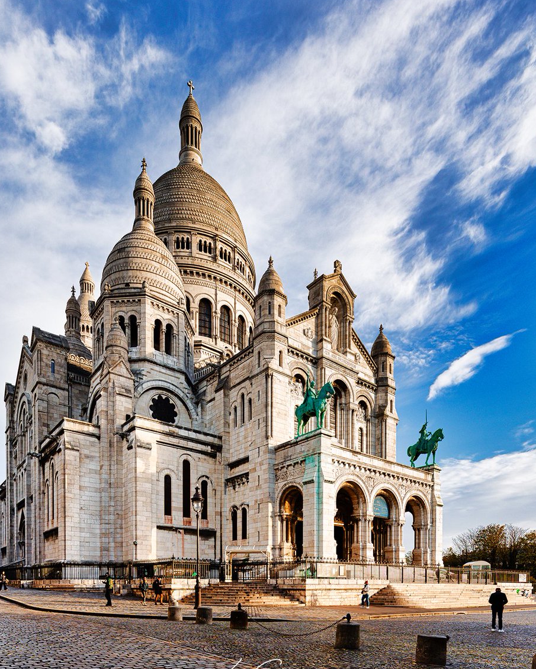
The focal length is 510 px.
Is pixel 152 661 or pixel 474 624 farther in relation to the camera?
pixel 474 624

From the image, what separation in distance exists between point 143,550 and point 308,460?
468 inches

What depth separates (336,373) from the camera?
3937 cm

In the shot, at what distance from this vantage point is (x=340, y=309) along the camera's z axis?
4261cm

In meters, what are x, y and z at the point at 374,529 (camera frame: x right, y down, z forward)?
(7.19, 13.26, 34.61)

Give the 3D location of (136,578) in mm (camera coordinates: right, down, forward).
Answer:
(-7438, 13841, 28880)

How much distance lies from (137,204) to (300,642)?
4235 centimetres

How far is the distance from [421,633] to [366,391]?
90.8ft

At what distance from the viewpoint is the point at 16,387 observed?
2030 inches

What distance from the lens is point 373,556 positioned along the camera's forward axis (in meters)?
32.4

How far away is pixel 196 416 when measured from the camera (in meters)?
42.2

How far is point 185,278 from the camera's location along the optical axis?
177 feet

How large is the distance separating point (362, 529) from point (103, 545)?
1660 centimetres

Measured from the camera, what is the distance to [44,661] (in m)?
9.97

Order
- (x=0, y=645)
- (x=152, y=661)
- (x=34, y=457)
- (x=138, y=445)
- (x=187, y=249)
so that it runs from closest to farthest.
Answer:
(x=152, y=661) → (x=0, y=645) → (x=138, y=445) → (x=34, y=457) → (x=187, y=249)

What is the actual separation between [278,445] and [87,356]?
31.8 m

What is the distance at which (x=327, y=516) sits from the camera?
2807 cm

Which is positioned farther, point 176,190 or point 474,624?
point 176,190

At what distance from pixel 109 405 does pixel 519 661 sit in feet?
99.7

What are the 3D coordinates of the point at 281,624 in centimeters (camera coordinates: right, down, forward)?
(43, 912, 1597)

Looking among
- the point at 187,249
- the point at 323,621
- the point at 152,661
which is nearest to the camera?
the point at 152,661

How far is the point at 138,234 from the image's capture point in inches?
1761

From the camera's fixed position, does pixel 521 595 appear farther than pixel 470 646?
Yes
